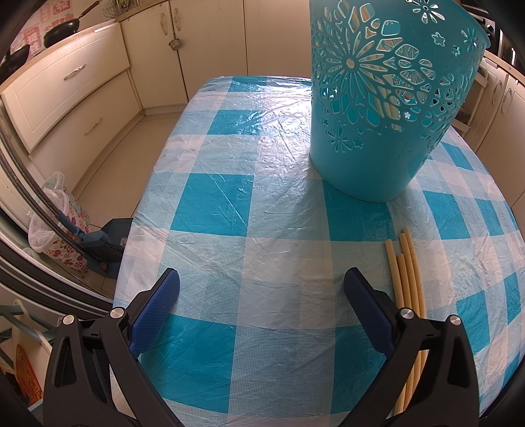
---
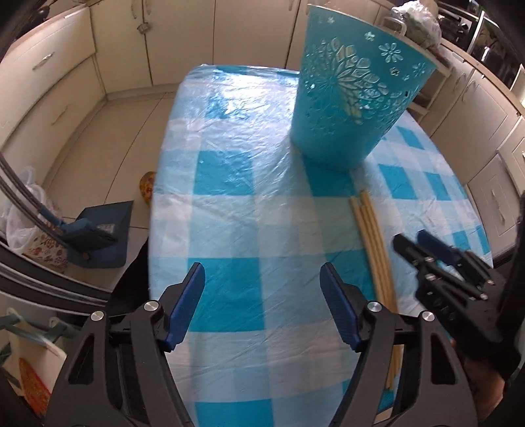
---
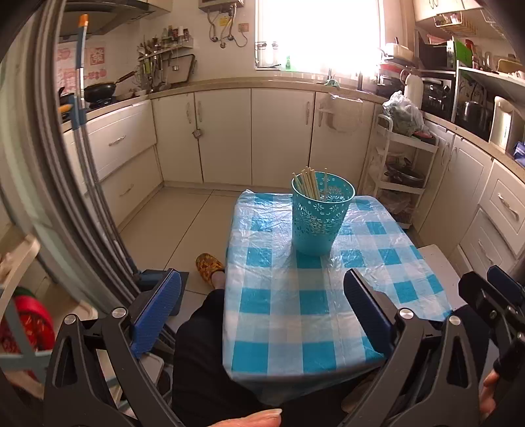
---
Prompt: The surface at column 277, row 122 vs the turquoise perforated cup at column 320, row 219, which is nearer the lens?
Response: The turquoise perforated cup at column 320, row 219

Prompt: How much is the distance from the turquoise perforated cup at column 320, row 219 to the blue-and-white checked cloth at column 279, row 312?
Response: 0.190 meters

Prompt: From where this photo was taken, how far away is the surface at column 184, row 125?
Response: 1.191 meters

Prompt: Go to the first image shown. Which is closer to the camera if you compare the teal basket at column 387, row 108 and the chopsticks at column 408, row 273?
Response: The teal basket

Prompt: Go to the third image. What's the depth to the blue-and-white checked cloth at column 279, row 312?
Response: 0.334 meters

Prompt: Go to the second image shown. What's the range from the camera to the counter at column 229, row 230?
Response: 0.161 meters

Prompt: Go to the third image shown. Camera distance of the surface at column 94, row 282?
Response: 0.285 meters

